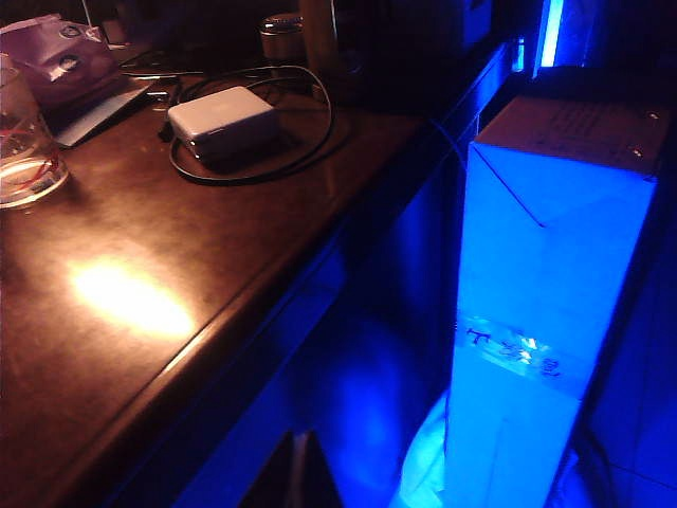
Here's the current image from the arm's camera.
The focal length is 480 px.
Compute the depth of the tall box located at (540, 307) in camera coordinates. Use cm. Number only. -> 37.4
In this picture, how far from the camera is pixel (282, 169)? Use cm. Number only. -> 38.9
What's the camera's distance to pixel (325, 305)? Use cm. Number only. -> 32.8
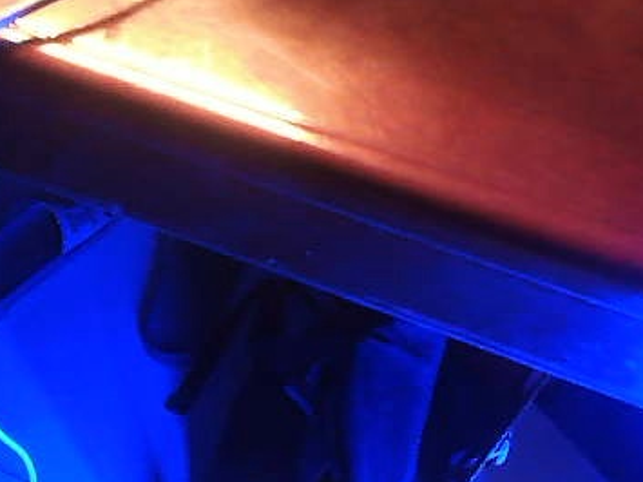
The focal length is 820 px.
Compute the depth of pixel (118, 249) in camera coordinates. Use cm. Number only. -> 126.2
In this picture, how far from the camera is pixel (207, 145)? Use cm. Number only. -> 27.2
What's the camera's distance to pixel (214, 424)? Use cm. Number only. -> 108.5
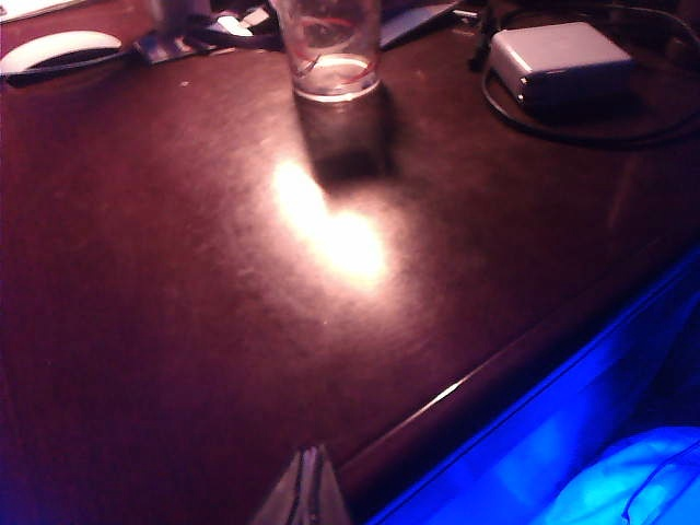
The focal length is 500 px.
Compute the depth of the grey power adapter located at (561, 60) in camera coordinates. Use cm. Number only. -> 34.8
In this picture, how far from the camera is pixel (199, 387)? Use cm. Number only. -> 19.8
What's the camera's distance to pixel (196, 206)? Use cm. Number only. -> 29.4
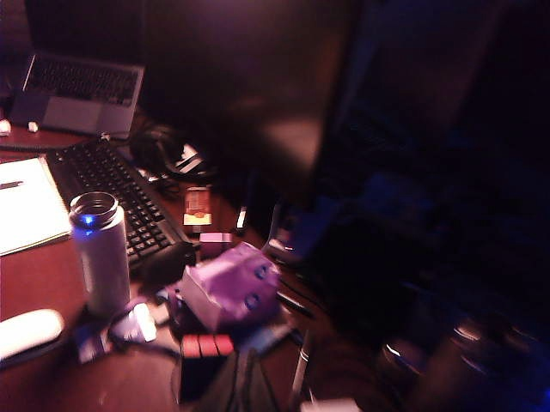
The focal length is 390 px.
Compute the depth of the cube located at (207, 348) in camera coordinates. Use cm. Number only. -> 43.3
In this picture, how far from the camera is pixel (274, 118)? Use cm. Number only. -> 67.9
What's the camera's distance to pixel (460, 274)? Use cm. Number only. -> 66.1
